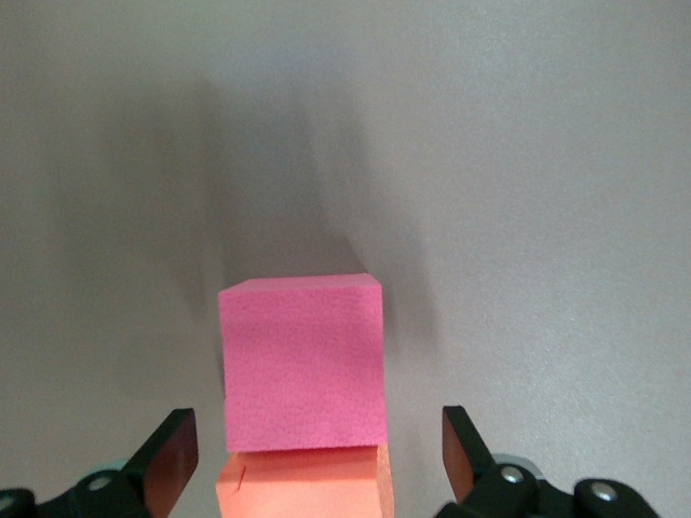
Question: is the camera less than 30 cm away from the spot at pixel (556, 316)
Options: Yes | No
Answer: Yes

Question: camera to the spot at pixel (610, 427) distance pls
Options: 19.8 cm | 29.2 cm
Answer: 19.8 cm

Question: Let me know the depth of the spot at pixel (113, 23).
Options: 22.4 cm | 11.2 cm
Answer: 22.4 cm

